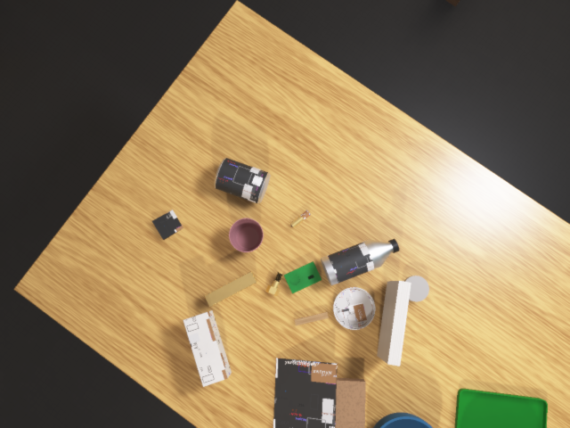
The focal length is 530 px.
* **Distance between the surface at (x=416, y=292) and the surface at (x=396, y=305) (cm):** 13
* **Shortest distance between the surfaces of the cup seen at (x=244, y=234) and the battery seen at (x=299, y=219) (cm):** 7
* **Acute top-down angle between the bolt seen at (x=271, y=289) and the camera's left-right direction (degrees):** 66
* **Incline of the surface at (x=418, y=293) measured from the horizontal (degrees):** 0
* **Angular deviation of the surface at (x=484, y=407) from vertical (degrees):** 90
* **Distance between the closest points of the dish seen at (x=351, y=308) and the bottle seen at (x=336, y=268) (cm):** 2
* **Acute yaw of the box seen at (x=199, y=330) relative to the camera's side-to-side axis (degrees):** 72
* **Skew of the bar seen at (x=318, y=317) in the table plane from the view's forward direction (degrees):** 77
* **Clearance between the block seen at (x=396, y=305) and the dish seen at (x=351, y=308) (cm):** 2
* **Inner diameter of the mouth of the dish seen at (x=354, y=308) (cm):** 9
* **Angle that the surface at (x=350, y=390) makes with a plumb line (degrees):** 90
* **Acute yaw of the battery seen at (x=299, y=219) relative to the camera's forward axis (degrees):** 51
